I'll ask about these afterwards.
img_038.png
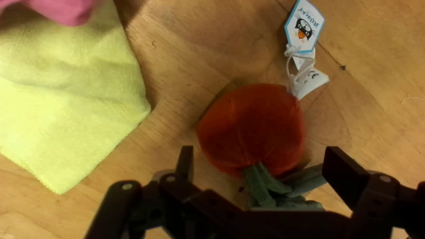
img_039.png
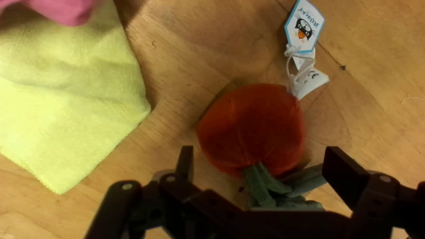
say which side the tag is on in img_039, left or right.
right

